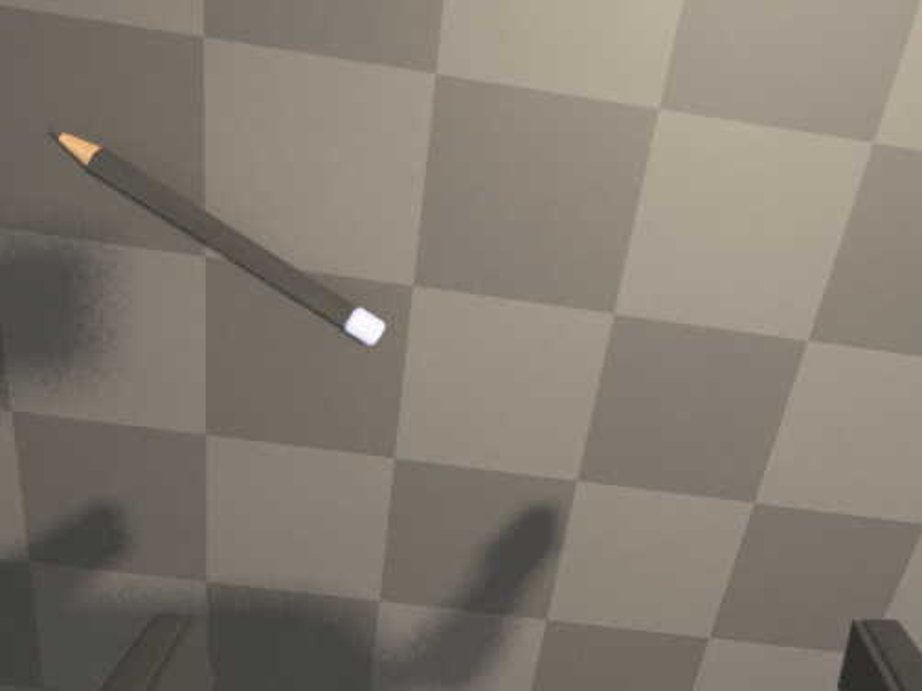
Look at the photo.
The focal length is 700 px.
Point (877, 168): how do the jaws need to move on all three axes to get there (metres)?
0.097 metres to the right, 0.061 metres up and 0.106 metres forward in the gripper frame.

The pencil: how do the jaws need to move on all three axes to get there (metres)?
0.083 metres to the left, 0.043 metres up and 0.095 metres forward in the gripper frame.

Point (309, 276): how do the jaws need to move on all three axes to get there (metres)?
0.063 metres to the left, 0.029 metres up and 0.103 metres forward in the gripper frame.

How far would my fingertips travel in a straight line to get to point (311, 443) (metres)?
About 0.126 metres straight-line.

